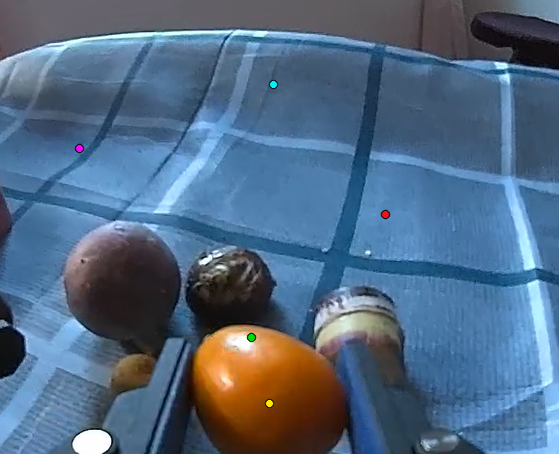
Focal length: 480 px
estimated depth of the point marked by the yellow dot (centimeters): 9.6
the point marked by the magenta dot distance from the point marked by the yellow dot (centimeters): 31.8
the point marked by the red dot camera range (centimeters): 27.1
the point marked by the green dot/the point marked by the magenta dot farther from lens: point marked by the magenta dot
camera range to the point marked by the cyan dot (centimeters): 36.0
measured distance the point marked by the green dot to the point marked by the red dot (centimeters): 17.8
